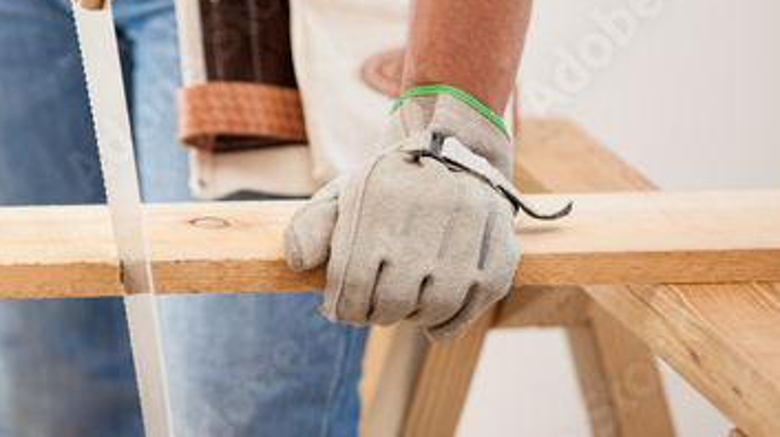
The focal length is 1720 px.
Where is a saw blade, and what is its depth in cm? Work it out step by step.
Location: (122, 206)
Opposite edges: (91, 12), (157, 435)
Size in the image = √((157 - 91)² + (435 - 12)²) = 428 px
Actual size ≈ 25.5 cm
Depth = focal length · actual size / size in the image = 1720 · 25.5 / 428 = 102.5 cm
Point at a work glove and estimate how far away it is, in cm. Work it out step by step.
Location: (418, 221)
Opposite edges: (343, 321), (493, 115)
Size in the image = √((493 - 343)² + (321 - 115)²) = 255 px
Actual size ≈ 14.5 cm
Depth = focal length · actual size / size in the image = 1720 · 14.5 / 255 = 97.8 cm
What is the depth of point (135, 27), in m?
1.31
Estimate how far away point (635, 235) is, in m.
1.07
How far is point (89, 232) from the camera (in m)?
1.06
